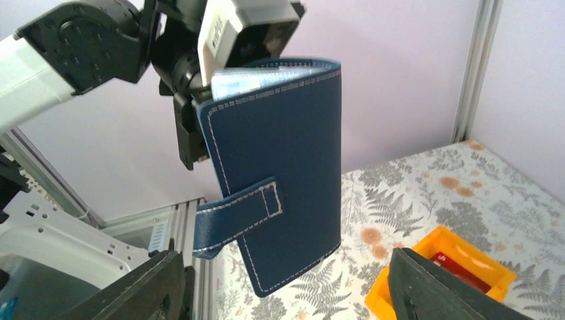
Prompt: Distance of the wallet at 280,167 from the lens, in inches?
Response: 5.3 in

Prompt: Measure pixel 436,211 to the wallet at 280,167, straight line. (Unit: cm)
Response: 57.9 cm

